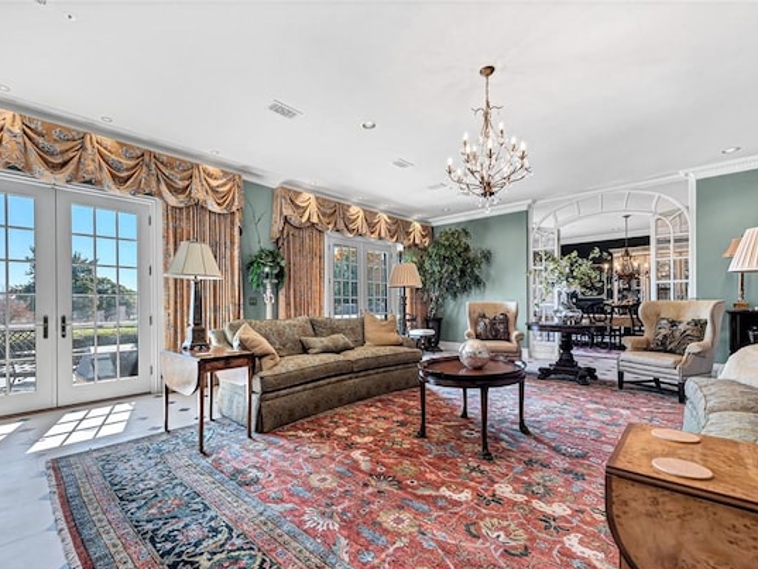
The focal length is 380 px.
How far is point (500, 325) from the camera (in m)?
5.285
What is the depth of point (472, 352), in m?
2.920
